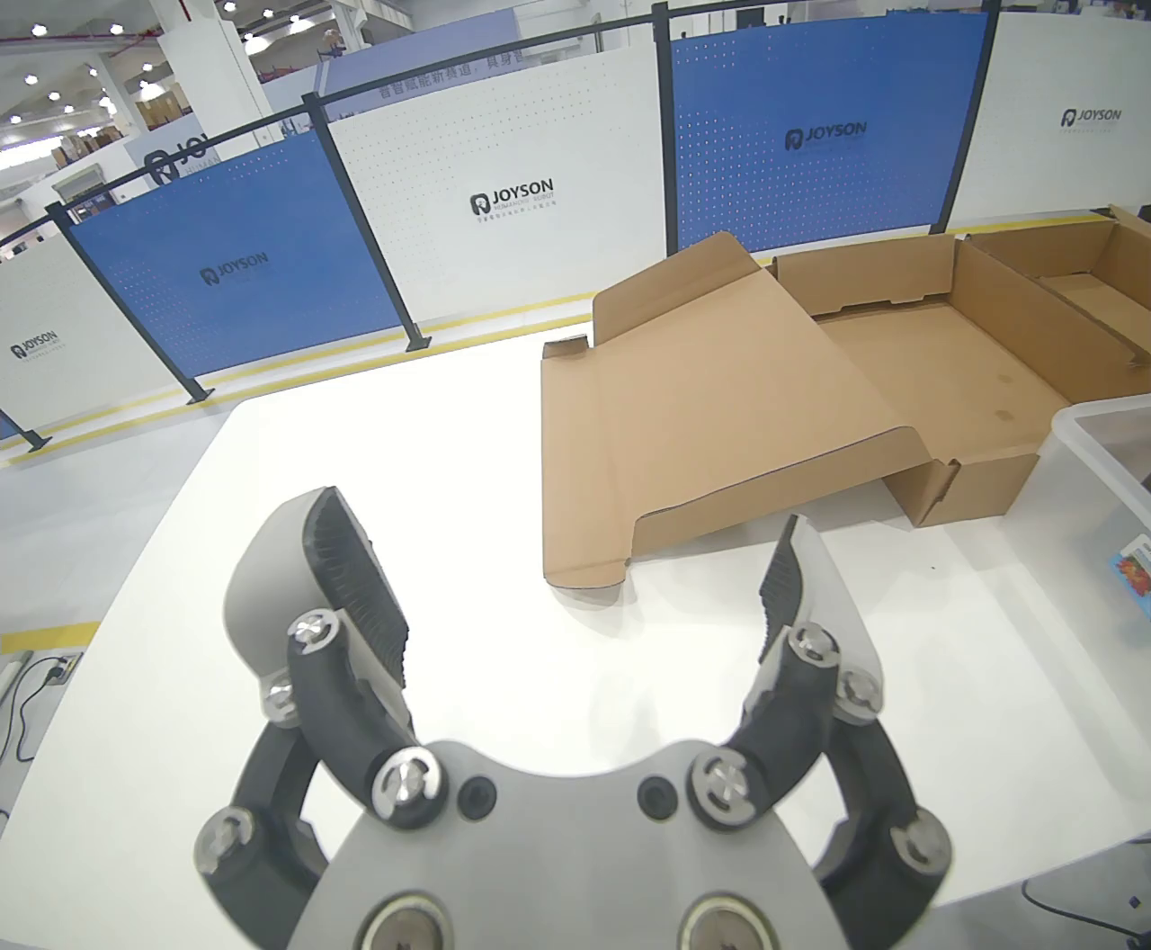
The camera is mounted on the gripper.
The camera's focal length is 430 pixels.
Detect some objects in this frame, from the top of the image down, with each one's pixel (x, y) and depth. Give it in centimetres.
white pillar: [205, 53], 183.9 cm
blue partition panel: [792, 134], 188.4 cm
white partition panel: [530, 186], 201.8 cm
blue partition panel: [245, 258], 218.1 cm
open brown cardboard box: [712, 392], 37.6 cm

